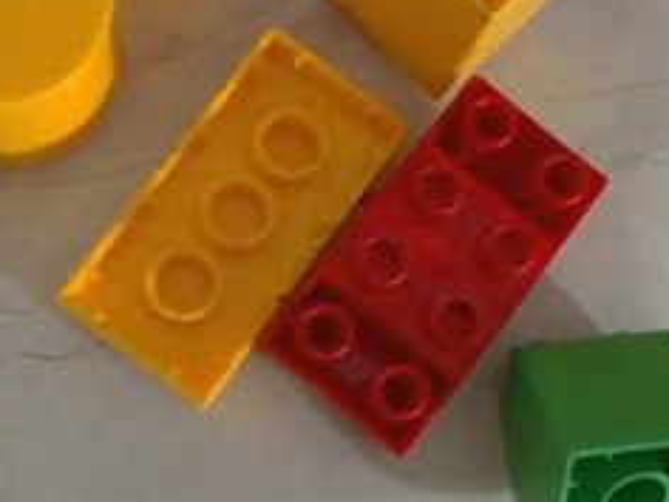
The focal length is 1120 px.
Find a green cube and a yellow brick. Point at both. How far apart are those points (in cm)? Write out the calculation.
Green cube: at (619, 435), depth ≈ 18.0 cm
Yellow brick: at (216, 236), depth ≈ 19.4 cm
Difference across the image ≈ 7.4 cm
Depth difference = 19.4 − 18.0 = 1.4 cm
Distance = √(difference across the image² + depth difference²) = √(7.4² + 1.4²) = 7.5 cm
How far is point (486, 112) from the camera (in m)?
0.197
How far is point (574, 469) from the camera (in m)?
0.186
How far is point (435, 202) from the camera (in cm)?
19.3
